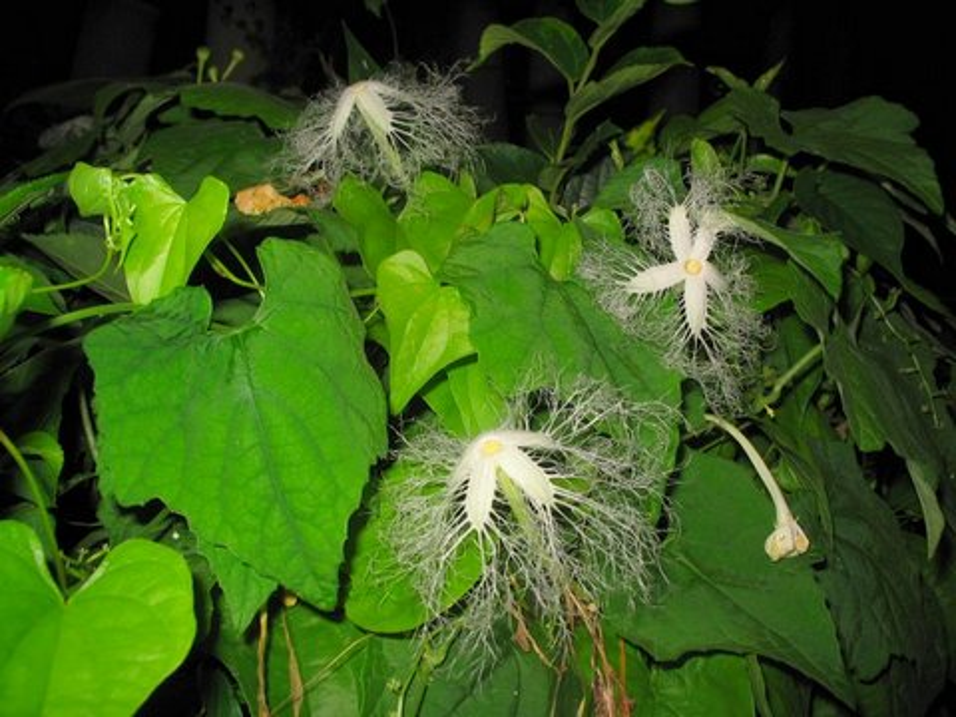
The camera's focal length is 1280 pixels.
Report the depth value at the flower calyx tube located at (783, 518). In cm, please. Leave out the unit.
46.4

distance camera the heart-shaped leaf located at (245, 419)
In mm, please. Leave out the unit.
379

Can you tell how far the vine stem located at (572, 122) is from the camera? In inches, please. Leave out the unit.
23.6

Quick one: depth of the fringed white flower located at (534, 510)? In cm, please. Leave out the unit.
43.6

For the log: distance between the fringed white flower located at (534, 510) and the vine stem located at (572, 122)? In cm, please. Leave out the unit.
23.1

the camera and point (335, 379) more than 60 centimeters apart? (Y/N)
N

